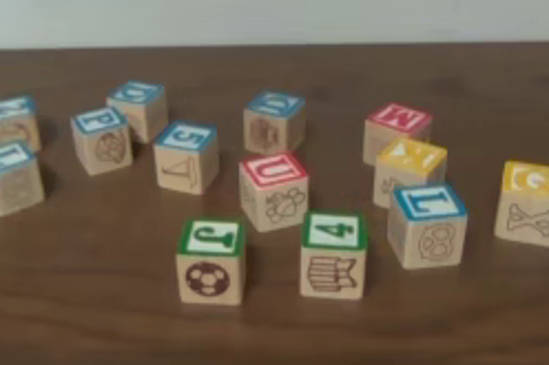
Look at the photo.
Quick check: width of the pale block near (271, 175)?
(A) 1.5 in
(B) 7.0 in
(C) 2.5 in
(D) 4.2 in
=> (A)
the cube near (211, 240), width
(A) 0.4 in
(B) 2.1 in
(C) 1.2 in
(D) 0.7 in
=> (C)
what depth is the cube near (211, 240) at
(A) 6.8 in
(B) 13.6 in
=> (B)
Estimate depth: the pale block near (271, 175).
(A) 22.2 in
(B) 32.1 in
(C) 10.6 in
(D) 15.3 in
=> (D)
